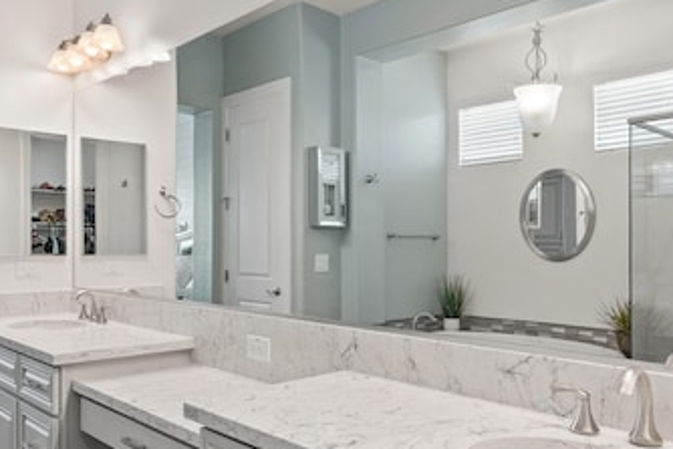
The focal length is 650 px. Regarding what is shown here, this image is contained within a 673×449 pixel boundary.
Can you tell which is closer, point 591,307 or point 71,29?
point 591,307

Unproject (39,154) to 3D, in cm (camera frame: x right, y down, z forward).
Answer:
(-155, -36, 327)

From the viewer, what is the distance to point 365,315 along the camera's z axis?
1.85 meters

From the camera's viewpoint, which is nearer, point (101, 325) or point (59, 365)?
point (59, 365)

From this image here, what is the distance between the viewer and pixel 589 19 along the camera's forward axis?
147 centimetres

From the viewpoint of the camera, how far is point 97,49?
3113 millimetres

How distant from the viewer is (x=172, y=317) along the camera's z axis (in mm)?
2634

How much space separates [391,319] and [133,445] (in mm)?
871

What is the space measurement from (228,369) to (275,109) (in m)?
0.95

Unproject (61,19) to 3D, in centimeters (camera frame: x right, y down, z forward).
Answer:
(-149, -109, 347)

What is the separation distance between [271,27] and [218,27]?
13.3 inches

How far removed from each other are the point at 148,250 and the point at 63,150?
3.11 feet

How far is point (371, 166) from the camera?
1789 mm

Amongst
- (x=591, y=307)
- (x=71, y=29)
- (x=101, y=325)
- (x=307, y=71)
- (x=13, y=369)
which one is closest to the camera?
(x=591, y=307)

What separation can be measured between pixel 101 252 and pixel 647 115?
260cm

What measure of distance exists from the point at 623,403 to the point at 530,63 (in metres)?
0.77

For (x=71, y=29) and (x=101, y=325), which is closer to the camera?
(x=101, y=325)

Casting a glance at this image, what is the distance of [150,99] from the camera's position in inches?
112

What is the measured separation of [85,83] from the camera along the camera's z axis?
3371mm

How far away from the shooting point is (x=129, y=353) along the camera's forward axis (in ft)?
7.57

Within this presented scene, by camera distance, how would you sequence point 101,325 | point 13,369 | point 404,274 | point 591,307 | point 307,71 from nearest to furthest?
point 591,307, point 404,274, point 307,71, point 13,369, point 101,325

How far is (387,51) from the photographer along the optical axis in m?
1.81

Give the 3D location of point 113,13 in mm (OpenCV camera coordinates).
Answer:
(-1097, -1023, 3188)
